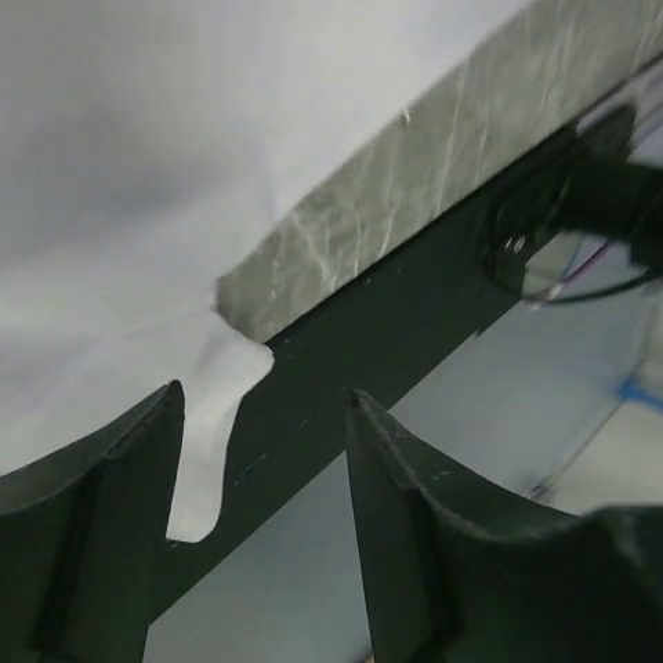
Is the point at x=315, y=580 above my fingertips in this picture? No
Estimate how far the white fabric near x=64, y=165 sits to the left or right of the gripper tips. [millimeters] 74 millimeters to the left
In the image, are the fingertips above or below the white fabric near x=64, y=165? Below
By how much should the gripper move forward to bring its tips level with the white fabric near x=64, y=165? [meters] About 0.09 meters
